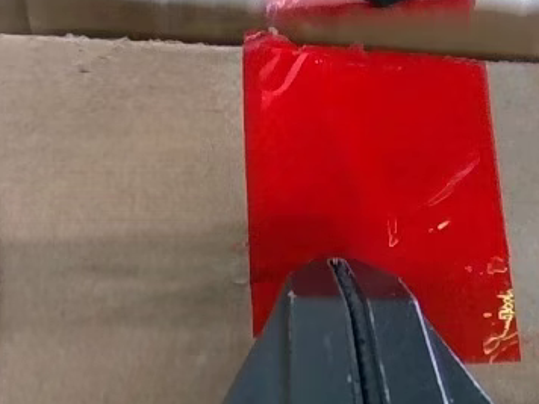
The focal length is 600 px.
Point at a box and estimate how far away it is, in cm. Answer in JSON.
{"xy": [117, 248], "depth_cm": 10.2}
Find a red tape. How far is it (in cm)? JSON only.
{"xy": [374, 188], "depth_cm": 11.4}
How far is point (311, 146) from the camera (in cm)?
11.3
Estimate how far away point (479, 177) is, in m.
0.12
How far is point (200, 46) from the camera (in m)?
0.12
